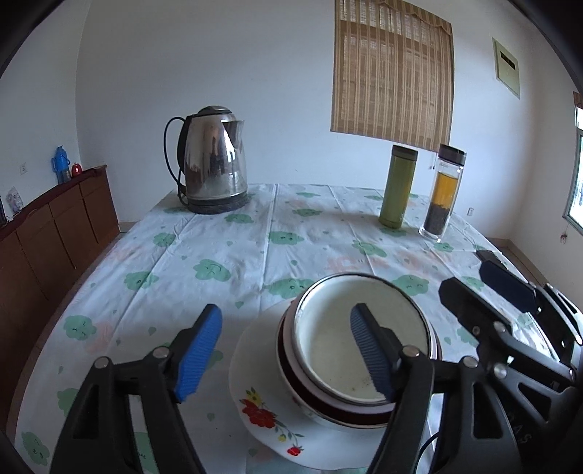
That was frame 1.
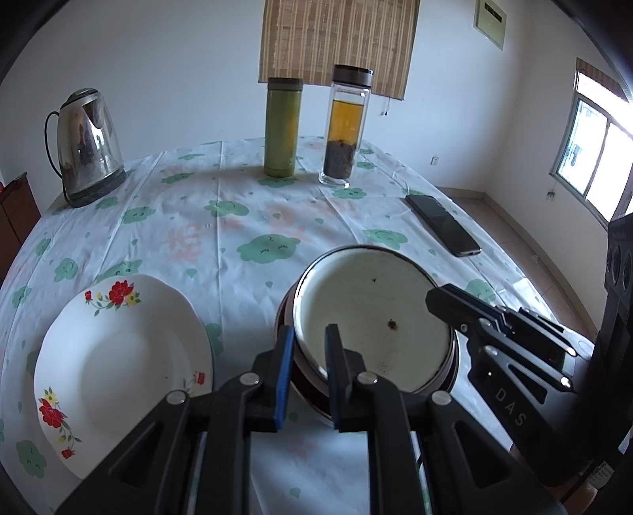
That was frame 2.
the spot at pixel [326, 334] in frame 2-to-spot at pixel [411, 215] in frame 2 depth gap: 0.26 metres.
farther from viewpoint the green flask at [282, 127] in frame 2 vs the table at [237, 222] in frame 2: The green flask.
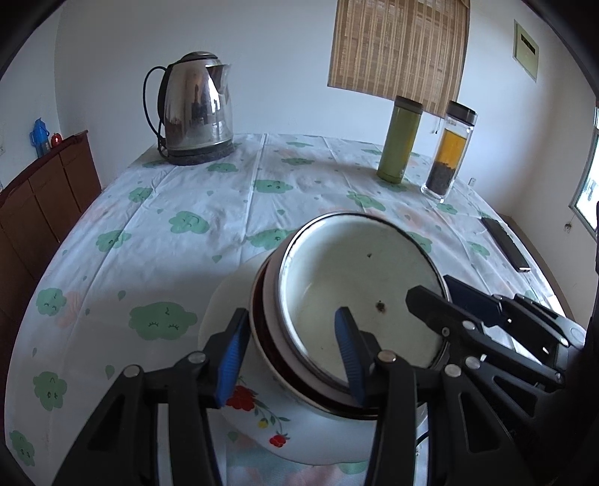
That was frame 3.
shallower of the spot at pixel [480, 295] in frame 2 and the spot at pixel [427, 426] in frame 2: The spot at pixel [427, 426] in frame 2.
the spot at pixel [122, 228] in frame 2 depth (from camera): 0.28 metres.
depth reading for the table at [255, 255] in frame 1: 0.36 metres.
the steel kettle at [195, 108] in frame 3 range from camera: 0.36 metres.
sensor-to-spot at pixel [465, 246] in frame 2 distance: 0.33 metres.
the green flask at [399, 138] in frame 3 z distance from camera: 0.37 metres.
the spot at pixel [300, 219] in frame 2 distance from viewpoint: 0.32 metres.
